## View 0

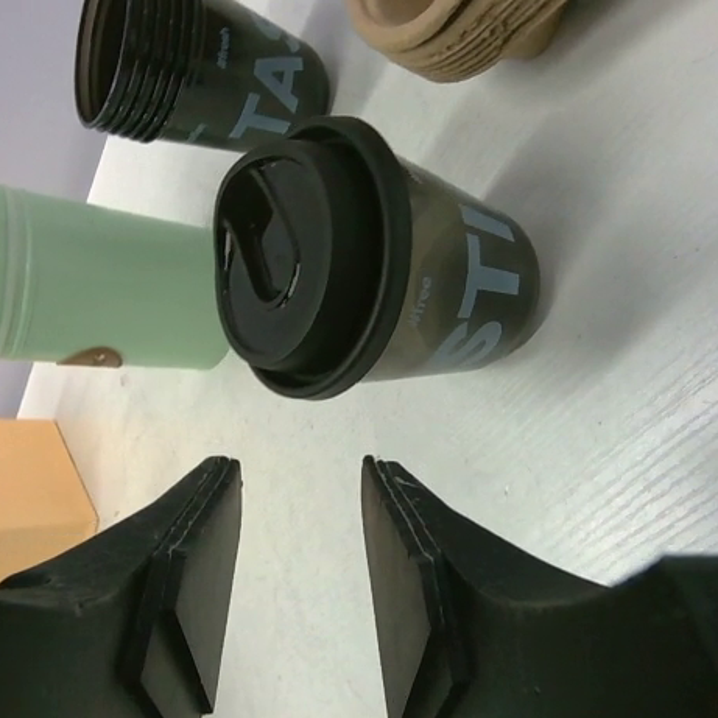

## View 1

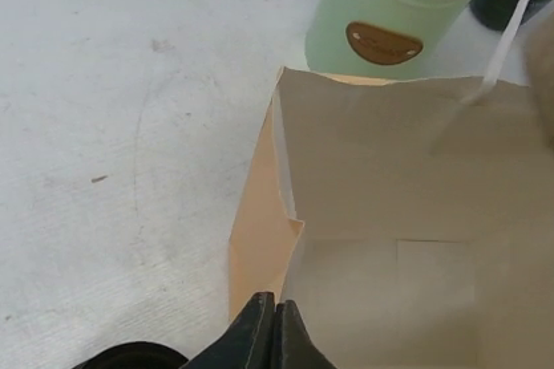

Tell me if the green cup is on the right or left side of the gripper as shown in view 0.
left

